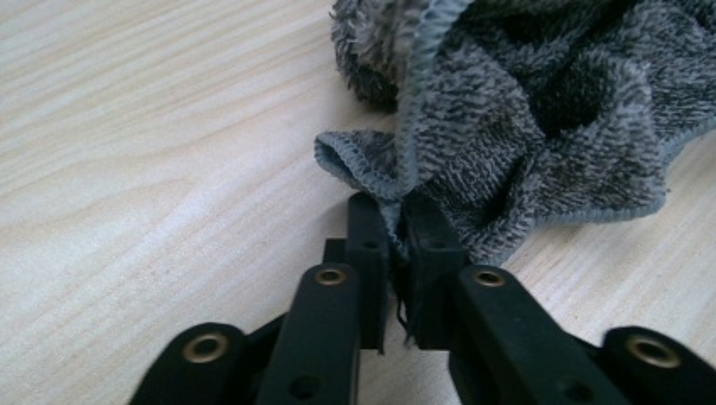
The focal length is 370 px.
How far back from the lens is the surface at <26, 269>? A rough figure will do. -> Around 105 millimeters.
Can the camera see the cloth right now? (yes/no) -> Yes.
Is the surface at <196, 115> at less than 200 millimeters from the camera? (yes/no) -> Yes.
